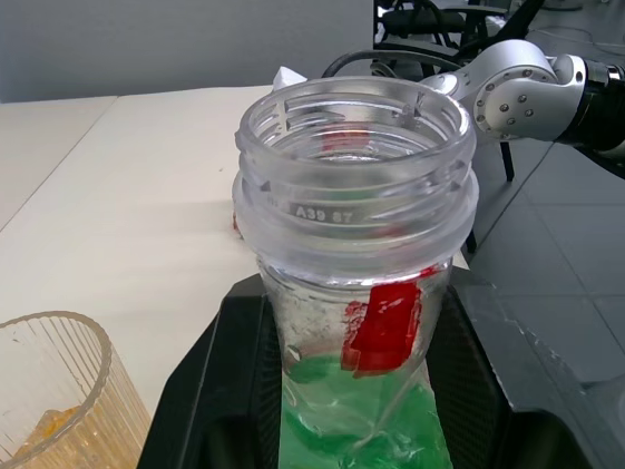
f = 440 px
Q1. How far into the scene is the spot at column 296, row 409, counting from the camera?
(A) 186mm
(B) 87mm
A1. (B) 87mm

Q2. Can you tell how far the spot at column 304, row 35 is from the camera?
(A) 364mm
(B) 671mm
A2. (B) 671mm

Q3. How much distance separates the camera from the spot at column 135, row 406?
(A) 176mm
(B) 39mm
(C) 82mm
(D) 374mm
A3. (A) 176mm

